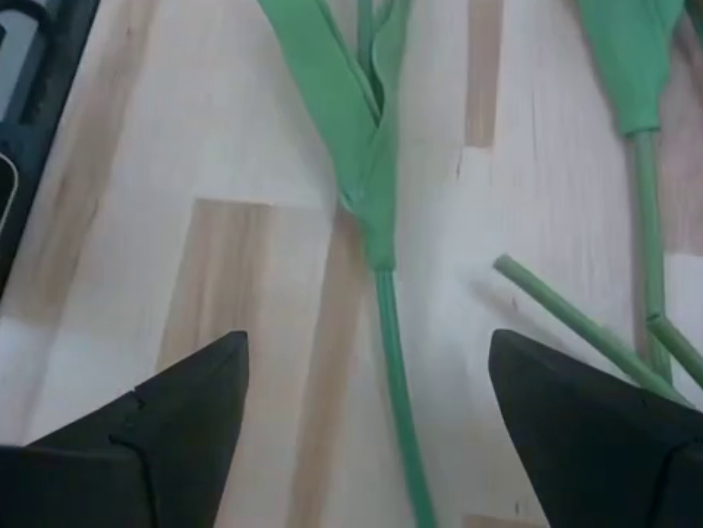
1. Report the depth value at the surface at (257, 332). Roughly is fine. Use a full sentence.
Looking through the camera, the surface at (257, 332) is about 13 centimeters away.
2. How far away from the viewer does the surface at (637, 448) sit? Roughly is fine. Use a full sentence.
The camera's distance to the surface at (637, 448) comes out to 7 centimeters.
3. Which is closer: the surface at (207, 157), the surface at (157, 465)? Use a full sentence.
In this photo, of the surface at (207, 157) and the surface at (157, 465), the one closer to the camera is the surface at (157, 465).
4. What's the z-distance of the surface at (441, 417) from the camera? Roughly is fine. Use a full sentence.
The scene depth at the surface at (441, 417) is 12 centimeters.
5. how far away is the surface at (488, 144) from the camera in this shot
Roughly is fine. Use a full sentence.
From the lens, the surface at (488, 144) is about 14 centimeters away.
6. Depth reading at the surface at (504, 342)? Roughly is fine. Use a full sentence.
The distance from the camera to the surface at (504, 342) is 10 centimeters.
